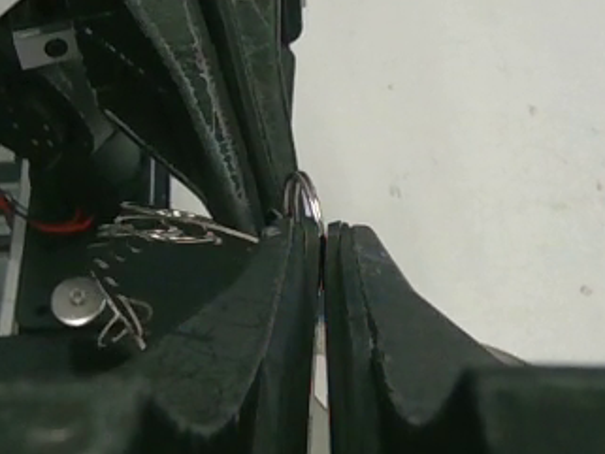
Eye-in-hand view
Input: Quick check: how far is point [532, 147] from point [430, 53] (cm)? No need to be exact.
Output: roughly 10 centimeters
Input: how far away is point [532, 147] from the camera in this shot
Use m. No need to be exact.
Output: 0.53 meters.
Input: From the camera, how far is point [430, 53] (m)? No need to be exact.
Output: About 0.57 meters.
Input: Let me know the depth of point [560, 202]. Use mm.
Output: Close to 507 millimeters.
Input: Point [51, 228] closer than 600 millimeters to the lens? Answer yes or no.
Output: Yes.
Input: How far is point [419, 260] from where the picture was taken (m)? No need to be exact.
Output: I'd say 0.48 meters.
